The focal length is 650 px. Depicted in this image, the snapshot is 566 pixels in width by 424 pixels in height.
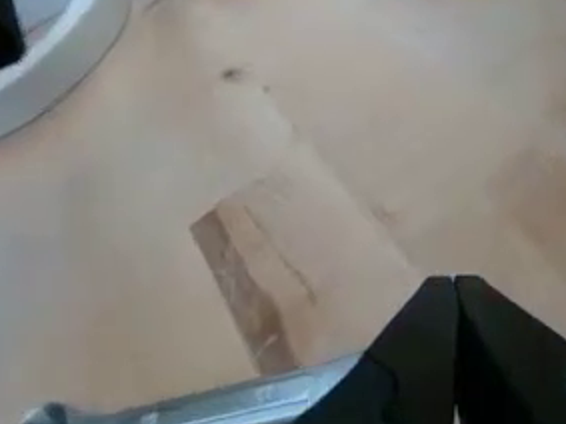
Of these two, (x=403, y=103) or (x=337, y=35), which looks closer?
(x=403, y=103)

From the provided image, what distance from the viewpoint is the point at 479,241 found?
0.148 meters

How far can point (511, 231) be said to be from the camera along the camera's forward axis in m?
0.144

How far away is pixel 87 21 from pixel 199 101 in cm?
9.1

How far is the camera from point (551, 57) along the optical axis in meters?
0.169

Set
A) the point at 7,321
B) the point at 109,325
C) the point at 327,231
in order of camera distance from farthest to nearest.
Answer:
1. the point at 7,321
2. the point at 109,325
3. the point at 327,231

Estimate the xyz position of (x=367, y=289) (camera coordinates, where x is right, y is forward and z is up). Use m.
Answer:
(0.021, 0.157, -0.019)

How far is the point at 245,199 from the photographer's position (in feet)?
0.653

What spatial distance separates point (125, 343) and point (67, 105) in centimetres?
14.3

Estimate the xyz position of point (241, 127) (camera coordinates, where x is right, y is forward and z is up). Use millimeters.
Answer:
(-13, 221, 29)

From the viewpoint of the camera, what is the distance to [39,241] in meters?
0.240

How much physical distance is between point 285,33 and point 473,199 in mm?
118

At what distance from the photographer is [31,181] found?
0.885ft

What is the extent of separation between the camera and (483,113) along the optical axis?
0.170 metres

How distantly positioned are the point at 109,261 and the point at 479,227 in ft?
0.392

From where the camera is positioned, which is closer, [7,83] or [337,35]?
[337,35]

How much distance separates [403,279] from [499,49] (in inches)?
3.08

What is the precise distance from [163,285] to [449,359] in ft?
0.438

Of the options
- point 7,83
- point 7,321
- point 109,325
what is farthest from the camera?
point 7,83

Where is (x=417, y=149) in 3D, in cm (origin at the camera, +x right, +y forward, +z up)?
(3.7, 17.5, 1.7)

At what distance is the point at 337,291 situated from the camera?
161 millimetres

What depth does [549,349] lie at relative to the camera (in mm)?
72

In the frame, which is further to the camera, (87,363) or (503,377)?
(87,363)
